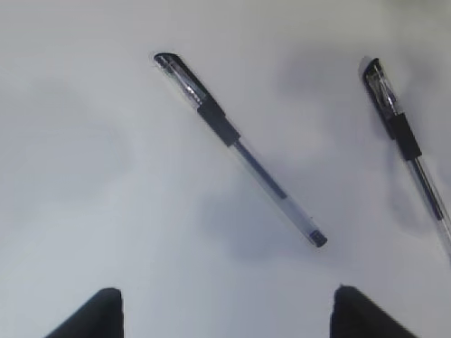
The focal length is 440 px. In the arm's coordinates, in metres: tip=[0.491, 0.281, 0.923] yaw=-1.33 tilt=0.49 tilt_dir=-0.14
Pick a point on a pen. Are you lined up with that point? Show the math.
Pen: at (170, 62)
Spot straight below the gripper: (178, 276)
Gap right in the picture ≈ -0.006 m
Gap up in the picture ≈ 0.125 m
Picture right, in the arm's axes = (cos(yaw), sin(yaw)) = (cos(-1.33), sin(-1.33)) = (0.238, -0.971)
Picture up, in the arm's axes = (-sin(yaw), cos(yaw)) = (0.971, 0.238)
Move = gap right × picture right + gap up × picture up = -0.006 × (0.238, -0.971) + 0.125 × (0.971, 0.238) = (0.120, 0.036) m
Goal = tip + move = (0.491, 0.281) + (0.120, 0.036) = (0.611, 0.317) m
Length of the move = √(0.120² + 0.036²) = 0.125 m
Lined up (within 0.02 m)? 0.125 ≥ 0.02, so no
